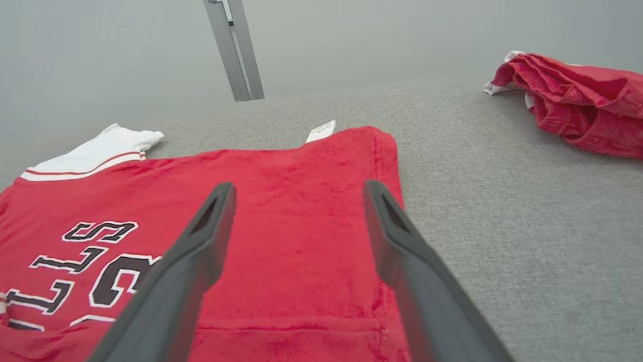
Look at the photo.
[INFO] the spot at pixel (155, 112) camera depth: 0.81 m
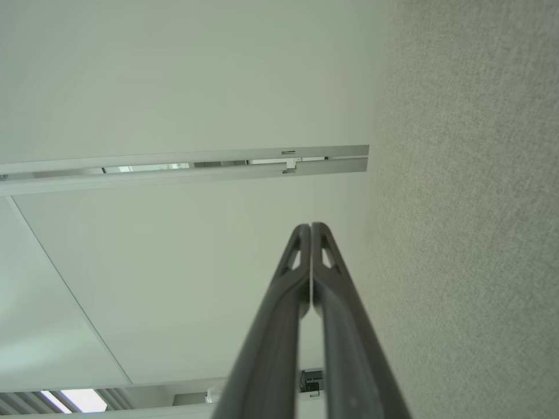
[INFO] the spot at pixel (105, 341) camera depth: 1.19 m
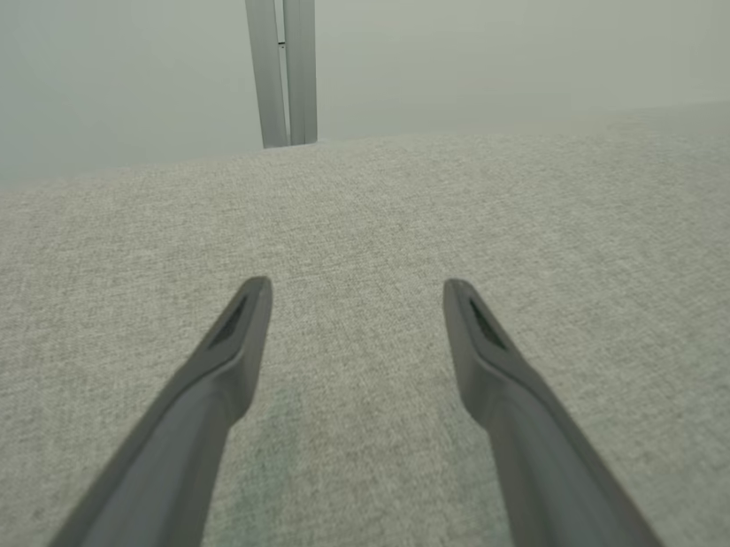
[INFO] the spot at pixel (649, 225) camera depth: 0.20 m
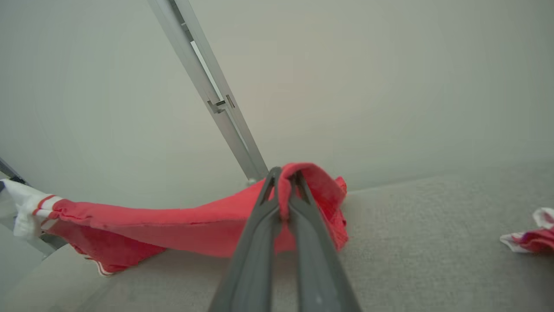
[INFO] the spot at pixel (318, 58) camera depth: 0.46 m
